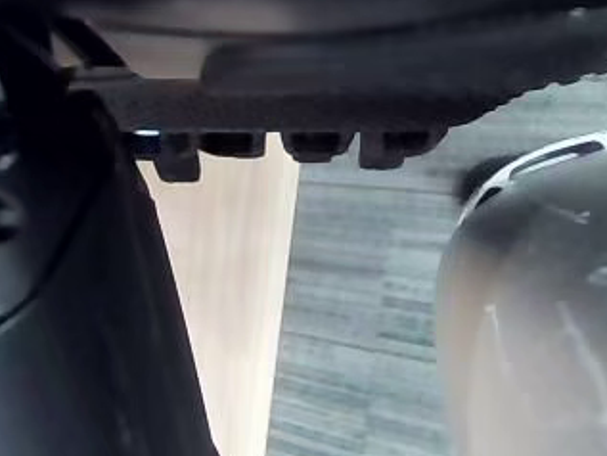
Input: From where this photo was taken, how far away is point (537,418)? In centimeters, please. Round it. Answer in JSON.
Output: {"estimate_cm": 12}
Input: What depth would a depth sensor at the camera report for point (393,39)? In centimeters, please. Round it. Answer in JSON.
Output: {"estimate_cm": 5}
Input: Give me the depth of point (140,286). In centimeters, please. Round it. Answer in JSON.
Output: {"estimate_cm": 6}
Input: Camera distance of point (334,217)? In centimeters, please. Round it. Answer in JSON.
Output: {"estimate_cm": 63}
